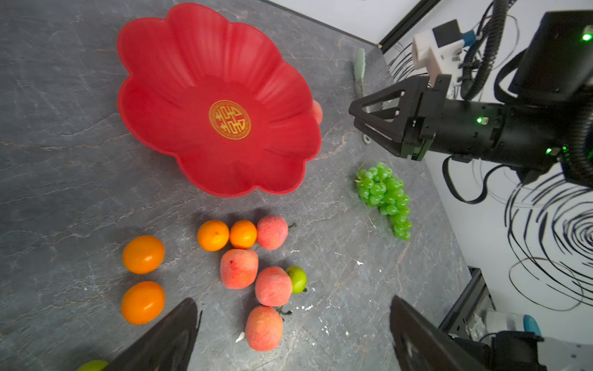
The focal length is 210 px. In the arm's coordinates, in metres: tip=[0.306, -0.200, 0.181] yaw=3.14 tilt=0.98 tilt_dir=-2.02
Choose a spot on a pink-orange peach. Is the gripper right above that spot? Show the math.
Pink-orange peach: pixel (239, 262)
Where the gripper would land: (210, 287)
Error right in the picture ≈ 0.019 m
Error up in the picture ≈ 0.024 m
Picture right, in the arm's axes = (cos(yaw), sin(yaw)) = (cos(3.14), sin(3.14)) = (-1.000, 0.002)
Picture up, in the arm's axes = (-sin(yaw), cos(yaw)) = (-0.002, -1.000)
Move = error right × picture right + error up × picture up = 0.019 × (-1.000, 0.002) + 0.024 × (-0.002, -1.000) = (-0.019, -0.024) m
Goal = tip + move = (0.306, -0.200) + (-0.019, -0.024) = (0.287, -0.224) m
Length of the move = √((-0.019)² + (-0.024)²) = 0.031 m
Lined up (within 0.02 m)? 0.031 ≥ 0.02, so no
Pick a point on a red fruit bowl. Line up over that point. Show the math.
Red fruit bowl: pixel (215, 101)
Where the gripper would land: (210, 287)
Error right in the picture ≈ -0.026 m, after correcting for the viewing angle (in raw pixels, the point is right of the landing spot)
Error up in the picture ≈ 0.230 m
Picture right, in the arm's axes = (cos(yaw), sin(yaw)) = (cos(3.14), sin(3.14)) = (-1.000, 0.002)
Picture up, in the arm's axes = (-sin(yaw), cos(yaw)) = (-0.002, -1.000)
Move = error right × picture right + error up × picture up = -0.026 × (-1.000, 0.002) + 0.230 × (-0.002, -1.000) = (0.026, -0.230) m
Goal = tip + move = (0.306, -0.200) + (0.026, -0.230) = (0.332, -0.430) m
Length of the move = √(0.026² + (-0.230)²) = 0.231 m
Lined up already (within 0.02 m)? 0.231 ≥ 0.02, so no
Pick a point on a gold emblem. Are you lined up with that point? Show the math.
Gold emblem: pixel (229, 117)
Where the gripper would land: (210, 287)
Error right in the picture ≈ -0.003 m
Error up in the picture ≈ 0.212 m
Picture right, in the arm's axes = (cos(yaw), sin(yaw)) = (cos(3.14), sin(3.14)) = (-1.000, 0.002)
Picture up, in the arm's axes = (-sin(yaw), cos(yaw)) = (-0.002, -1.000)
Move = error right × picture right + error up × picture up = -0.003 × (-1.000, 0.002) + 0.212 × (-0.002, -1.000) = (0.003, -0.212) m
Goal = tip + move = (0.306, -0.200) + (0.003, -0.212) = (0.309, -0.412) m
Length of the move = √(0.003² + (-0.212)²) = 0.212 m
Lined up (within 0.02 m)? 0.212 ≥ 0.02, so no
